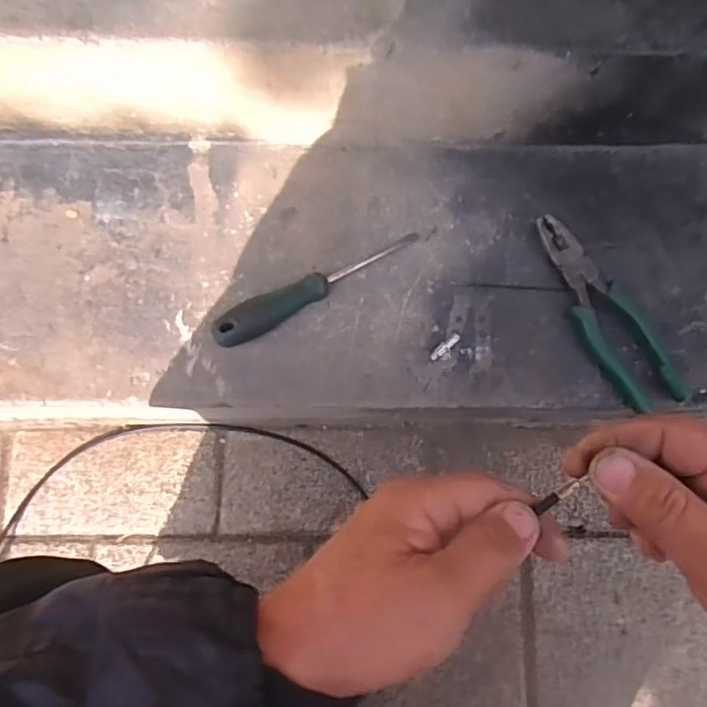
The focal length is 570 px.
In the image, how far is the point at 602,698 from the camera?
649 mm

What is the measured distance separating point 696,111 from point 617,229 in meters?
0.116

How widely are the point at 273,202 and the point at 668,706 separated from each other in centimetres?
70.2

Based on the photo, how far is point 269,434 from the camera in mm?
690

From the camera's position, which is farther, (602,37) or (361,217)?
(361,217)

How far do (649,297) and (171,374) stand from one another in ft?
1.472

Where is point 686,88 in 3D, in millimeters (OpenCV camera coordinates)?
(274, -218, 472)

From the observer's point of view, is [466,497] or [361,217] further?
[361,217]

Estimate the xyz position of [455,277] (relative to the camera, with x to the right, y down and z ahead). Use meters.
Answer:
(0.096, -0.072, 0.543)

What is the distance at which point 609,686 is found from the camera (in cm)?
65.0

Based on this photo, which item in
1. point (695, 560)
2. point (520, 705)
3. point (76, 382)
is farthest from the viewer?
point (520, 705)

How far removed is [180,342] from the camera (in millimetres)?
525

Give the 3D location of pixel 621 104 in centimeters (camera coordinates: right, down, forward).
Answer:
(23.2, -21.6, 49.6)

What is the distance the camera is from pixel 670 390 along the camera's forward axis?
51.9cm

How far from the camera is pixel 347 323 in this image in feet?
1.744

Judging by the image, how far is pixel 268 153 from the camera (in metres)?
0.554

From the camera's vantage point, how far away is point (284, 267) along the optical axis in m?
0.535

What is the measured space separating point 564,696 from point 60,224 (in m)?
0.732

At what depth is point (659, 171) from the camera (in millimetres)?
563

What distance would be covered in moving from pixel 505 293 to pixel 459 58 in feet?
0.676

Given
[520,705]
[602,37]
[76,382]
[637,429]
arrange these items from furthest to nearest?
[520,705]
[76,382]
[602,37]
[637,429]

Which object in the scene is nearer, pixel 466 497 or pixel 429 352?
pixel 466 497

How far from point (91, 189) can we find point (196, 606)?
442 millimetres
